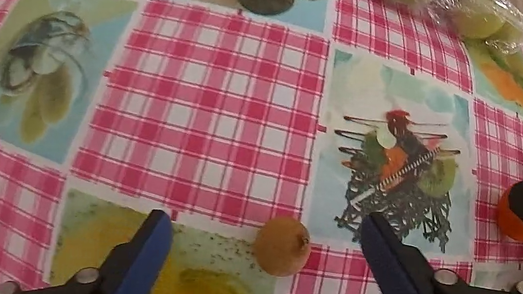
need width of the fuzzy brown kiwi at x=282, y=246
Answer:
The fuzzy brown kiwi at x=282, y=246: about 2.5 cm.
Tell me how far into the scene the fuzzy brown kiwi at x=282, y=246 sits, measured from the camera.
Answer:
That's 12.1 cm.
